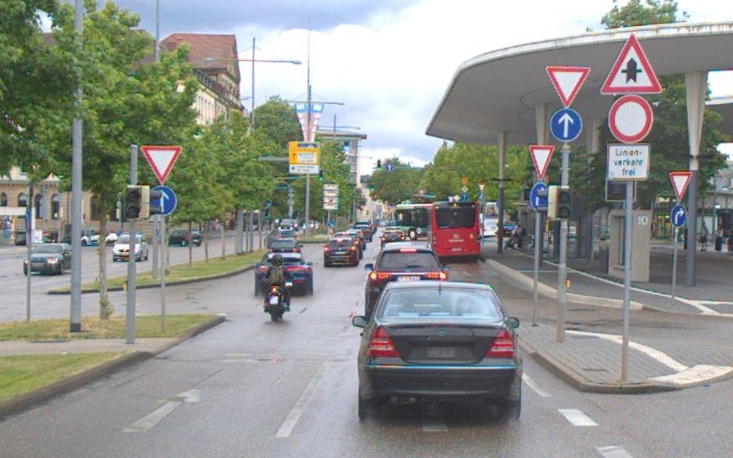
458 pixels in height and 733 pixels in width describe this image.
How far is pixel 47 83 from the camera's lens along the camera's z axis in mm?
20617

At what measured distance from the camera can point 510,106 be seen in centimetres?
6633

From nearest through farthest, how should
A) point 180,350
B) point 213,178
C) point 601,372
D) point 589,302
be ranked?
point 601,372, point 180,350, point 589,302, point 213,178

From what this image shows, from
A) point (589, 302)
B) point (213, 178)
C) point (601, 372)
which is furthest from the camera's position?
point (213, 178)

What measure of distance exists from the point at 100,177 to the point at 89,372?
1253 centimetres

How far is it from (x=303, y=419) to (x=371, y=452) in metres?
2.74

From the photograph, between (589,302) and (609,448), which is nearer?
(609,448)

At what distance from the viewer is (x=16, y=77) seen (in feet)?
65.3

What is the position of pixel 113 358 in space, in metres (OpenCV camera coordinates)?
(-3.94, 1.94, 22.13)

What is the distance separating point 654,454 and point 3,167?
11.8m

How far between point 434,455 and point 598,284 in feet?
119

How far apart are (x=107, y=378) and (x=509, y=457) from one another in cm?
938

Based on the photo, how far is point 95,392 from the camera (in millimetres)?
17819

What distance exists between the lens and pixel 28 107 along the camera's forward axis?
66.5ft

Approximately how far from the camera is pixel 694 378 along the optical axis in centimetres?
1893

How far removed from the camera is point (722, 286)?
4628cm

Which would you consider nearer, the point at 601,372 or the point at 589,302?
the point at 601,372

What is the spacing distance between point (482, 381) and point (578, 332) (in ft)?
51.7

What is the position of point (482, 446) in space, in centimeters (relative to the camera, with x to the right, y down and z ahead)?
(102, 183, 1235)

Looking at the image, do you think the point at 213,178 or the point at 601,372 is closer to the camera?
the point at 601,372

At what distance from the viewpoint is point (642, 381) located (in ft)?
57.9

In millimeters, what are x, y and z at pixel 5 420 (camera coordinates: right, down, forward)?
(-3762, 1915, 14828)

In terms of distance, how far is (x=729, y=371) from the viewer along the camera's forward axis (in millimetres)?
20300
